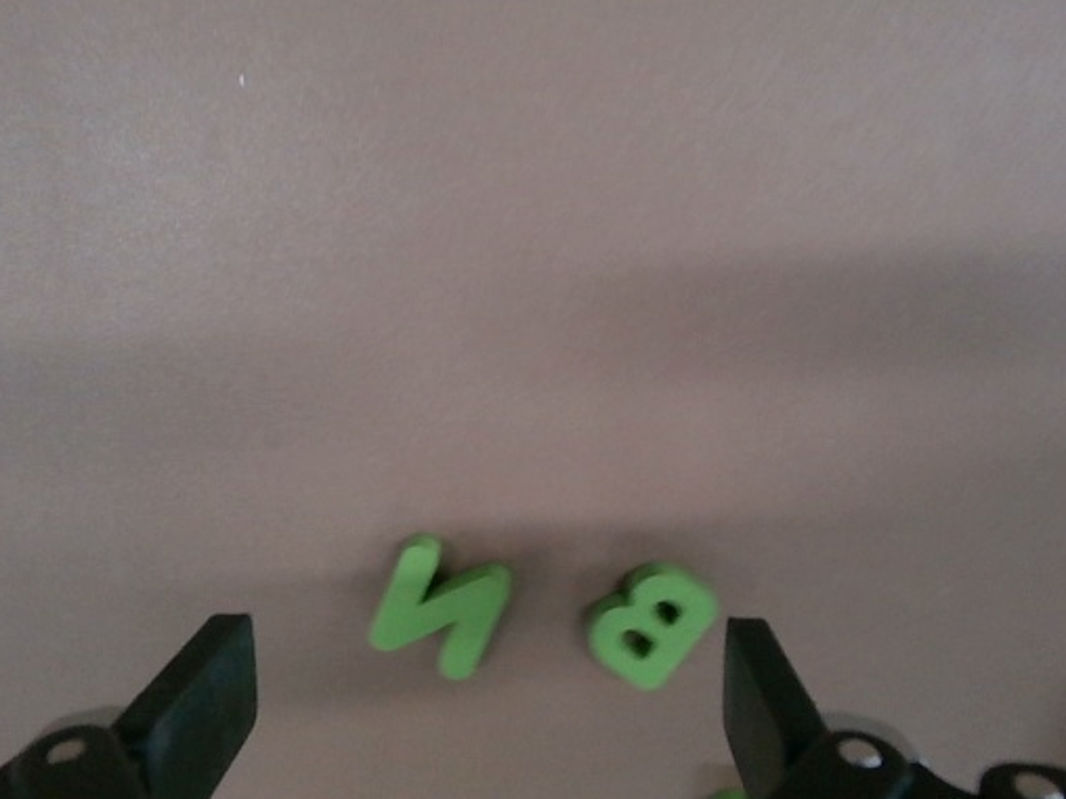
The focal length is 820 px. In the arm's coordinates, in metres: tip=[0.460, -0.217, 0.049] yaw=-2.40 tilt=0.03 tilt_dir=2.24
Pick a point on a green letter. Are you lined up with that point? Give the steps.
Green letter: pixel (464, 605)
Going straight down, the gripper lands at: (502, 562)
Offset right in the picture ≈ -0.009 m
Offset up in the picture ≈ -0.010 m
Picture right, in the arm's axes = (cos(yaw), sin(yaw)) = (cos(-2.40), sin(-2.40)) = (-0.737, -0.675)
Picture up, in the arm's axes = (-sin(yaw), cos(yaw)) = (0.675, -0.737)
Move = offset right × picture right + offset up × picture up = -0.009 × (-0.737, -0.675) + (-0.010) × (0.675, -0.737) = (0.000, 0.013) m
Target = tip + move = (0.460, -0.217) + (0.000, 0.013) = (0.460, -0.204) m
Length of the move = √(0.000² + 0.013²) = 0.013 m
Lined up (within 0.02 m)? 0.013 < 0.02, so yes
